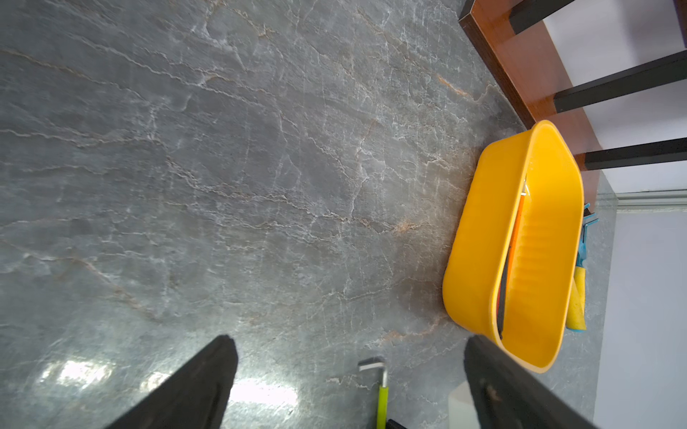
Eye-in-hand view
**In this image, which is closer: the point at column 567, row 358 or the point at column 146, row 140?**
the point at column 146, row 140

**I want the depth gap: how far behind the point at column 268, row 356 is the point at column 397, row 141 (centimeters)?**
6.5 centimeters

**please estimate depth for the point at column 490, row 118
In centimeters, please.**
32.5 centimeters

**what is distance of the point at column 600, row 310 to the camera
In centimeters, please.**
55.9 centimeters

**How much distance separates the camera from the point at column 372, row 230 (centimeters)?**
22.4 centimeters

